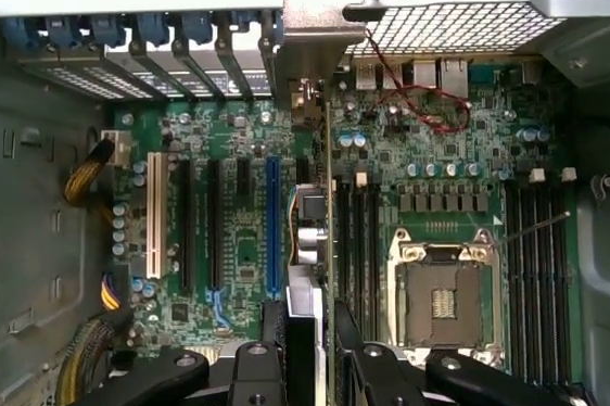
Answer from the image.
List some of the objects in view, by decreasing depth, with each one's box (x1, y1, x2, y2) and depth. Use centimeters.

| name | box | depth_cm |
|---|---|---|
| black RAM slot | [177, 160, 196, 293] | 30.0 |
| blue PCIe slot | [266, 157, 281, 300] | 29.7 |
| red wire | [367, 30, 470, 134] | 29.6 |
| black RAM slot | [295, 156, 310, 185] | 29.6 |
| black RAM slot | [335, 181, 352, 300] | 29.6 |
| beige PCI slot | [147, 153, 168, 279] | 29.5 |
| black RAM slot | [353, 188, 366, 334] | 29.5 |
| black RAM slot | [207, 160, 224, 291] | 29.4 |
| green computer motherboard | [114, 62, 582, 383] | 29.3 |
| black RAM slot | [367, 186, 381, 341] | 29.2 |
| black RAM slot | [519, 188, 542, 382] | 28.9 |
| black RAM slot | [551, 187, 571, 383] | 28.8 |
| black RAM slot | [505, 182, 526, 379] | 28.5 |
| black RAM slot | [536, 187, 559, 384] | 28.4 |
| black yellow cable bundle | [101, 275, 122, 310] | 26.7 |
| black yellow cable bundle | [64, 139, 115, 207] | 24.2 |

